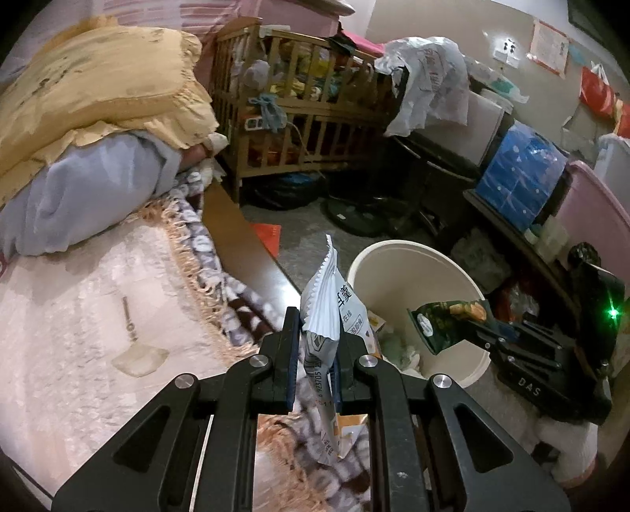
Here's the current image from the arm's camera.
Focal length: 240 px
| the cream trash bin @ <465, 282> camera depth | 37.7 cm |
| camera depth of the green wrapper @ <449, 318> | 18.3 cm |
| est. distance the green wrapper @ <449, 318> to the cream trash bin @ <465, 282> | 25.2 cm |
| distance camera to the wooden crib @ <307, 117> | 90.5 cm |
| farther one between the surface at <433, 113> and the surface at <242, 307> | The surface at <433, 113> |
| the surface at <433, 113>–the wooden crib @ <307, 117> distance | 54.8 cm |
| spatial distance the surface at <293, 288> to the surface at <242, 307> | 7.3 cm |
| estimated depth of the surface at <293, 288> | 29.6 cm |
